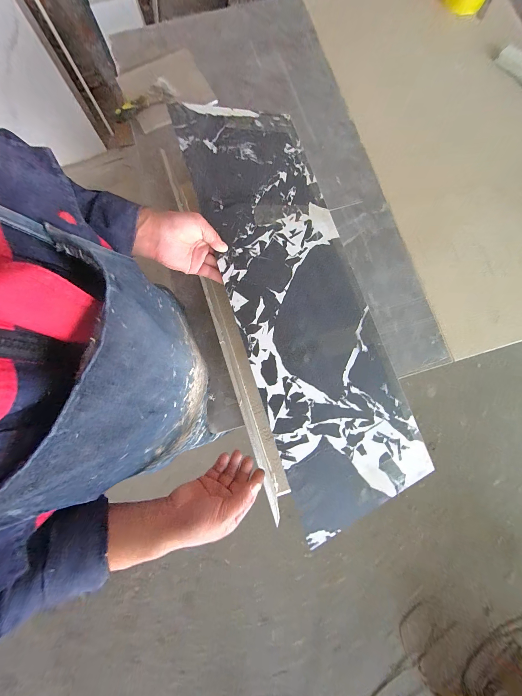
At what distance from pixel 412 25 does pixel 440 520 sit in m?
1.969

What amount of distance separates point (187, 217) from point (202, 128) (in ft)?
0.890

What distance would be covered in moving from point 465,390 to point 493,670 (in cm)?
130.0

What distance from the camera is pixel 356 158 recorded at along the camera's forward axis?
0.645 metres

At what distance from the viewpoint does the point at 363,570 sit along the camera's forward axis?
1208mm

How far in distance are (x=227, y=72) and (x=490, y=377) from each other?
1.667 meters

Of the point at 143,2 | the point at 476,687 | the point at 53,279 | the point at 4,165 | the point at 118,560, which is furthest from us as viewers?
the point at 143,2

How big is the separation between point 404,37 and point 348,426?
1280 mm

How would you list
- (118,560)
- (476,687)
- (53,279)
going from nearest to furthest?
(53,279)
(118,560)
(476,687)

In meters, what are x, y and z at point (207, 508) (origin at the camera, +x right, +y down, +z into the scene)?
(-0.071, 0.213, 0.322)

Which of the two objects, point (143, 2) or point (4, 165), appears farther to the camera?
point (143, 2)

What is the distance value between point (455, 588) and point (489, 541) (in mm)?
270

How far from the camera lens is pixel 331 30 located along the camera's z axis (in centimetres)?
87.5

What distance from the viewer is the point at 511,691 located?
1076mm

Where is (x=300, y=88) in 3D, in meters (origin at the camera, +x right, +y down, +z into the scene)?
(0.116, -0.760, 0.711)

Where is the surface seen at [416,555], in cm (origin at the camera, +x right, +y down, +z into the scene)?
(74.5, 99.2, 116.1)

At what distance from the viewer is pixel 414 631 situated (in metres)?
1.165

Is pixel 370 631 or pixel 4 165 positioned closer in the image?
pixel 4 165

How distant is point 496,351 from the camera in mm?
1190

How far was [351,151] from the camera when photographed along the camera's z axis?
64.5 cm

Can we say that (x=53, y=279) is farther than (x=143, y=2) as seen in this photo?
No

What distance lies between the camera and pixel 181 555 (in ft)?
4.215

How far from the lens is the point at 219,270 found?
40.9cm
